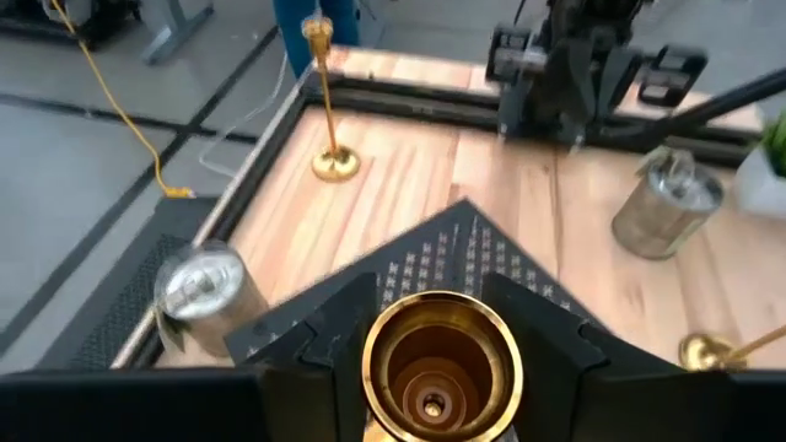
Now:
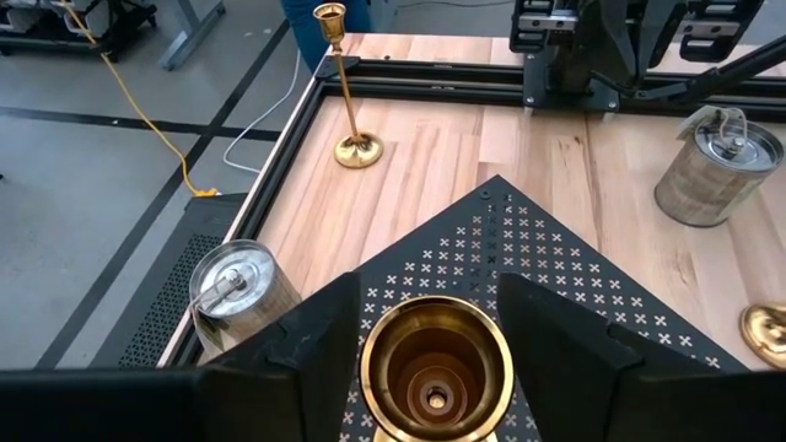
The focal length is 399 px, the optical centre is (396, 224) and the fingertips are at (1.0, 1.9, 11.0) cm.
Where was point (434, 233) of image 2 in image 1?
[403, 249]
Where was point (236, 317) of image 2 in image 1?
[200, 320]
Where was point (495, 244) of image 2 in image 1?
[458, 264]
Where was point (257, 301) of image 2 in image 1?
[223, 305]
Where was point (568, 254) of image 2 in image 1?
[525, 277]
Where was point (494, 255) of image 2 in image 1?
[456, 274]
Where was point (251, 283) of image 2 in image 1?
[218, 286]
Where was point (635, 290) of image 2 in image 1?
[588, 315]
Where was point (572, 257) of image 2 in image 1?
[529, 280]
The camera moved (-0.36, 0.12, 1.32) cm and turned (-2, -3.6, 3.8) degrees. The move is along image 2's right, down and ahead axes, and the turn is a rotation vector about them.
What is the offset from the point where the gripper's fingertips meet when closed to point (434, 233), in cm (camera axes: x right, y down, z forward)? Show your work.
Match in image 1: (403, 249)
Lens distortion: small
Without the rotation = (403, 249) rotated by (2, 3.6, -3.8) degrees = (429, 234)
Disparity in x = 429 - 434 = -5 px, too small to triangulate
Estimated depth ≈ 29.3 cm
Right of the camera = (x - centre x) · depth / focal length = (434 - 396) · 29.3 / 399 = 2.8 cm
Down from the camera = (y - centre y) · depth / focal length = (233 - 224) · 29.3 / 399 = 0.7 cm
Offset = (right, down, depth) - fingertips = (2.8, 0.7, 29.3) - (1.0, 1.9, 11.0) = (1.8, -1.2, 18.3) cm
Would closing now pinch that exact spot? no
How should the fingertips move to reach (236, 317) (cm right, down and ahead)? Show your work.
Match in image 1: (200, 320)
Lens distortion: small
Without the rotation = (200, 320) rotated by (2, 3.6, -3.8) degrees = (238, 314)
Disparity in y = 314 - 317 = -3 px, too small to triangulate
Estimated depth ≈ 32.7 cm
Right of the camera = (x - centre x) · depth / focal length = (236 - 396) · 32.7 / 399 = -13.1 cm
Down from the camera = (y - centre y) · depth / focal length = (317 - 224) · 32.7 / 399 = 7.6 cm
Offset = (right, down, depth) - fingertips = (-13.1, 7.6, 32.7) - (1.0, 1.9, 11.0) = (-14.1, 5.7, 21.7) cm
Would closing now pinch that exact spot? no
